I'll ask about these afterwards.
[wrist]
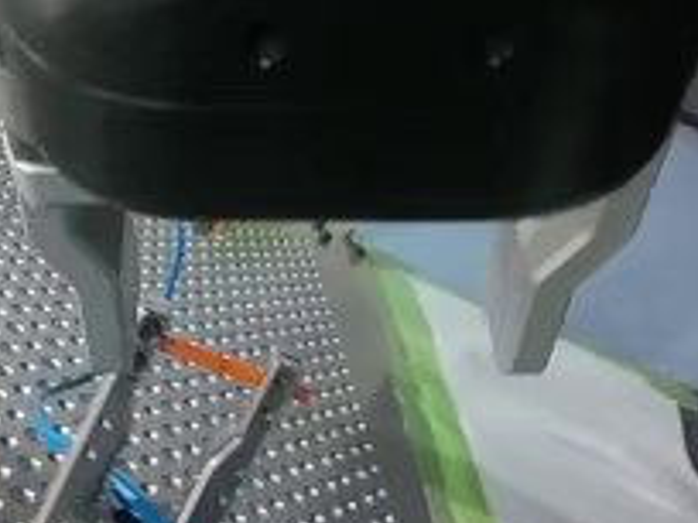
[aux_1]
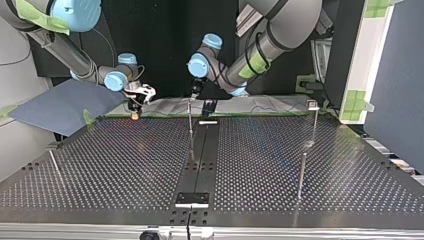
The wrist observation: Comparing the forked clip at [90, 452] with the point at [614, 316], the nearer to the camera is the forked clip at [90, 452].
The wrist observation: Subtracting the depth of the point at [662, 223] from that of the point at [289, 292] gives -44.2 cm.
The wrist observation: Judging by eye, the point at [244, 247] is 71.9 cm from the camera.
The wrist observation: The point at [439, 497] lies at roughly 53.2 cm from the camera.
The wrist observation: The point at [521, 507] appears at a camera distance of 57.5 cm.
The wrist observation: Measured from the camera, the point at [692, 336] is 101.7 cm away.
